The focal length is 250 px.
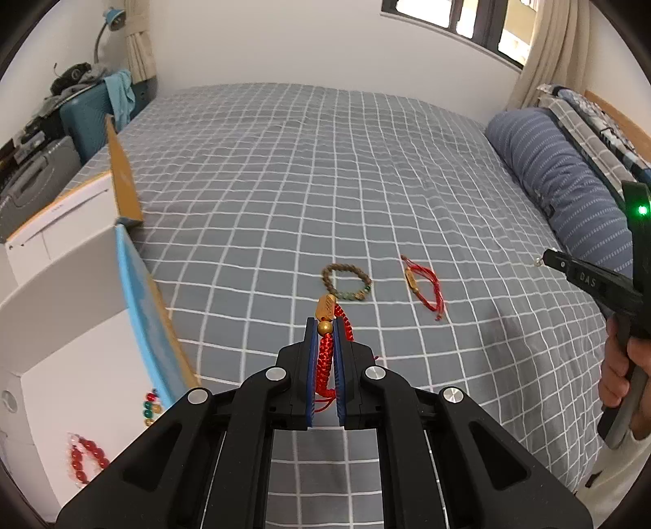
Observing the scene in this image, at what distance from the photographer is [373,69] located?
767mm

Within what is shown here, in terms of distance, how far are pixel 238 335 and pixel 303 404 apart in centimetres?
21.2

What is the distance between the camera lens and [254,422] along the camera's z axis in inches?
2.02

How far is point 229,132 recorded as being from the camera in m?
0.607

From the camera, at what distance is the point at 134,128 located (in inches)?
24.00

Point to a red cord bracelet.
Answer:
(423, 287)

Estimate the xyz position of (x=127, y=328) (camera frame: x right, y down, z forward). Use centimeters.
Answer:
(-24.1, 7.4, 23.0)

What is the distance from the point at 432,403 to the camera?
63 millimetres

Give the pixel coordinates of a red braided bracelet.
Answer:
(327, 350)

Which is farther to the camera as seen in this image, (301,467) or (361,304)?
(361,304)

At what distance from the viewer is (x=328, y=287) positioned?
0.311 metres

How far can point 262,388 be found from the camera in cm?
6.4

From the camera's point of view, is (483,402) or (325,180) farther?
(325,180)

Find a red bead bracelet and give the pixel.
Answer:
[84, 455]

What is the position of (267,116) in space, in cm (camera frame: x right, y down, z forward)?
(-18.0, -47.6, 67.1)

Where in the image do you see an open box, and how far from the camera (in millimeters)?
[143, 309], 154 millimeters

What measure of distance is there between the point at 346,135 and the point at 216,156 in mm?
363

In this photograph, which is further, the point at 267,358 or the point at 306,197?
the point at 306,197

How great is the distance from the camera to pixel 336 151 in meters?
0.573

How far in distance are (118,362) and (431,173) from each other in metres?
0.730

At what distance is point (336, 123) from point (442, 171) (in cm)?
35.6

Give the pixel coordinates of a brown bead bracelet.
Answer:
[345,282]

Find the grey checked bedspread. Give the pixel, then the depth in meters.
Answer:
[325, 183], 0.474 meters
